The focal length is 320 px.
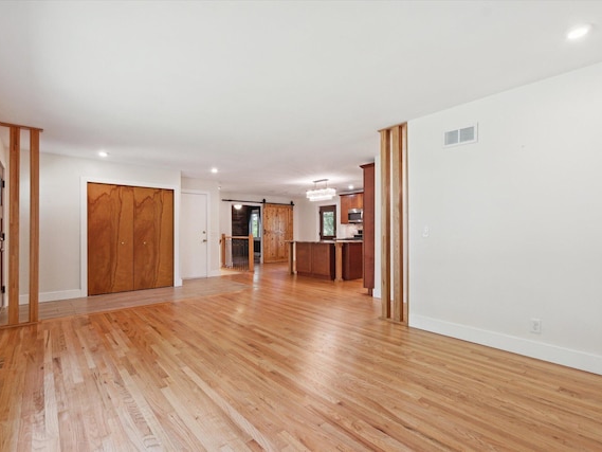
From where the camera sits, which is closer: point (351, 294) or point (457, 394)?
point (457, 394)

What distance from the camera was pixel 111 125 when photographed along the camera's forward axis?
3999 millimetres

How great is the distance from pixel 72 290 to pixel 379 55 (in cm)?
615

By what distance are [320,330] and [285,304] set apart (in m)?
1.41

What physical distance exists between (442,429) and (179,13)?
2.95 m

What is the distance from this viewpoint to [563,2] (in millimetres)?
1845

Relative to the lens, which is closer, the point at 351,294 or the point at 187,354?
the point at 187,354

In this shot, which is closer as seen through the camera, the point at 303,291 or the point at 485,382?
the point at 485,382

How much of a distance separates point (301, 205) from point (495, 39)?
10.4 metres

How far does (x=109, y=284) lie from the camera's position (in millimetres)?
6069

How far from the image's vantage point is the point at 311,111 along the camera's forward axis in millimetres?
3540

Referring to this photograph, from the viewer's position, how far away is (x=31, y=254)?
13.6ft

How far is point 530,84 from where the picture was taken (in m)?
2.88

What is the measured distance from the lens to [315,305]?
16.3 ft

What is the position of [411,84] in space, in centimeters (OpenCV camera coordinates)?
(101, -130, 289)

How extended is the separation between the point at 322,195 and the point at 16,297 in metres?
5.78

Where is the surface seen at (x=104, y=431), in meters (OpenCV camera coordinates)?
(-1.16, 1.21, 1.88)

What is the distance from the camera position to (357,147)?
5026 millimetres

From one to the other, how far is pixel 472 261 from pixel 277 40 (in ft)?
9.24

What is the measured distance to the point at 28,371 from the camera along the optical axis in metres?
2.72

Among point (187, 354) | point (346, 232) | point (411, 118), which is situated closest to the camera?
point (187, 354)

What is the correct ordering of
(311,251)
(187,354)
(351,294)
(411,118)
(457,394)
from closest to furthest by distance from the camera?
1. (457,394)
2. (187,354)
3. (411,118)
4. (351,294)
5. (311,251)

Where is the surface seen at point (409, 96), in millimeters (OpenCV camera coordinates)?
(1103, -1304, 3177)
